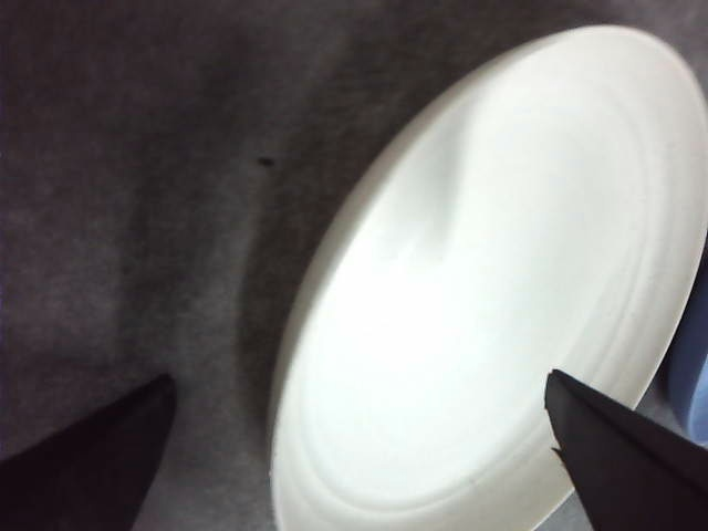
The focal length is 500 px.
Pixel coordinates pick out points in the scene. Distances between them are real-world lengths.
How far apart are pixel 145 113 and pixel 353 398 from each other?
0.103 meters

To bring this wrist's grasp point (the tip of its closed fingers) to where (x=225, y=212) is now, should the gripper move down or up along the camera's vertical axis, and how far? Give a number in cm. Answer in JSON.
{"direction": "up", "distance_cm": 4.2}

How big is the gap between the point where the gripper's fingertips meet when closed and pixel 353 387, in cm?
3.8

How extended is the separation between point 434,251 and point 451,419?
0.257ft

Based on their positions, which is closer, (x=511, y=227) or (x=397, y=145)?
(x=397, y=145)

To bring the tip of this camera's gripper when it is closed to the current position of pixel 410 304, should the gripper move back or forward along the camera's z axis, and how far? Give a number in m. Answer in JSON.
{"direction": "forward", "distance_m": 0.041}

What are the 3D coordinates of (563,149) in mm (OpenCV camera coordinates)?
(70, -41, 176)

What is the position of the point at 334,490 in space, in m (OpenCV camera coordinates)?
(-0.009, 0.077, 0.172)

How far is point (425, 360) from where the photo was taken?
17.8 cm

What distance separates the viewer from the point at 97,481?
0.304 feet

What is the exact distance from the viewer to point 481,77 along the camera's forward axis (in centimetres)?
13.9

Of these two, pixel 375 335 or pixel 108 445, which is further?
pixel 375 335

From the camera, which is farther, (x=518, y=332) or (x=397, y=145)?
(x=518, y=332)

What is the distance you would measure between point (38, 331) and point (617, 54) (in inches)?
6.52

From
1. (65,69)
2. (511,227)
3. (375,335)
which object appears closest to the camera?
(65,69)

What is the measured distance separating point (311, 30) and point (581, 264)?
0.507 feet

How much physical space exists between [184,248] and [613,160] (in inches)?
6.31

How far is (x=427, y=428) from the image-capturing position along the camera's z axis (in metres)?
0.194

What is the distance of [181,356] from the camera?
0.412 feet

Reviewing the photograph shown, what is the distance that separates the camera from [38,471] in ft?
0.265

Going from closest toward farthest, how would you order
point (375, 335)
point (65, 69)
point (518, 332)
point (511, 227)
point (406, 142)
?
1. point (65, 69)
2. point (406, 142)
3. point (375, 335)
4. point (511, 227)
5. point (518, 332)

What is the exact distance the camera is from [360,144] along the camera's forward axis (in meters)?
0.133

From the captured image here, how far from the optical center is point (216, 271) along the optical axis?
0.123 metres

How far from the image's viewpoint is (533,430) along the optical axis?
0.796 ft

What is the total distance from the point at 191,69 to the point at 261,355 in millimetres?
74

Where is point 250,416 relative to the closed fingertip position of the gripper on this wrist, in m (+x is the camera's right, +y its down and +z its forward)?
(-0.033, 0.013, 0.021)

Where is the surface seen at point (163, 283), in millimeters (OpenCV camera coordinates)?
(-46, 4, 116)
